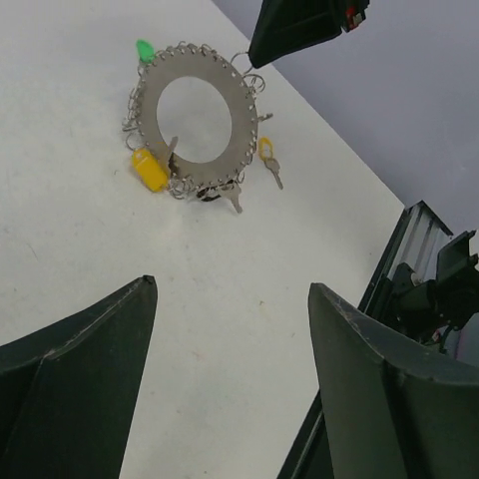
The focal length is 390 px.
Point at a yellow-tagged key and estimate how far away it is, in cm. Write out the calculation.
Location: (153, 177)
Edges: (135, 150), (162, 188)
Span in the image = sqrt((162 - 135)**2 + (188 - 150)**2) = 47 px
Real span ~ 4.8 cm
Depth = focal length * real span / span in the image = 390 * 4.8 / 47 = 39.8 cm
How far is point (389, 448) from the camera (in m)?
0.07
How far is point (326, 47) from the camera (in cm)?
70.2
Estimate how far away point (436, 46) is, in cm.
62.0
